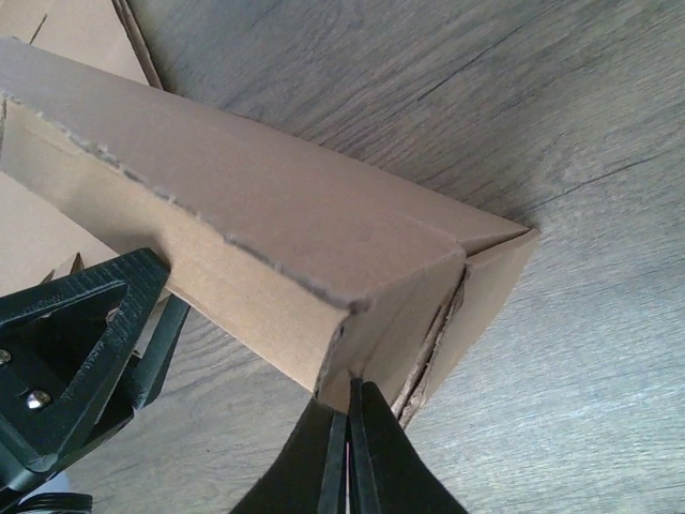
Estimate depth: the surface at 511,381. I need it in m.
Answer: 0.280 m from the camera.
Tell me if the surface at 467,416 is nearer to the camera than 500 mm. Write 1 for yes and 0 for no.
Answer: 1
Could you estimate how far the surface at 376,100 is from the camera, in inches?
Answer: Approximately 12.1 in.
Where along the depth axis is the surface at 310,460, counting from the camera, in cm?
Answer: Approximately 6.1 cm.
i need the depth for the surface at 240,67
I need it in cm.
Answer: It's roughly 36.8 cm from the lens.
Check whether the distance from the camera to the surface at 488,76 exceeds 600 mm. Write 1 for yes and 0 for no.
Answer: 0
